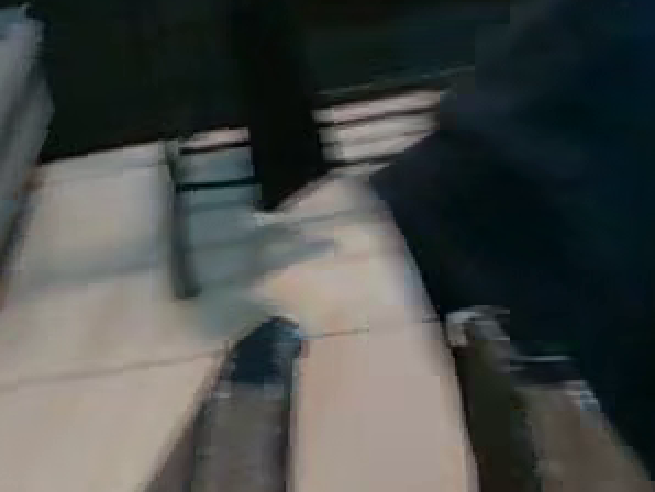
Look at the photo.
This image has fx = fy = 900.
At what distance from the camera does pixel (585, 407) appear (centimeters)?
~8.9 centimeters

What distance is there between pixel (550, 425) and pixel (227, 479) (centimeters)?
~3.0 centimeters

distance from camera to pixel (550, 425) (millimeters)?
~83 millimeters

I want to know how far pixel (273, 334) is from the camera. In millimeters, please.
~99 millimeters

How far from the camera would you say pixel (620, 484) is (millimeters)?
~78 millimeters

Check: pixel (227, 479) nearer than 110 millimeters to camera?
yes

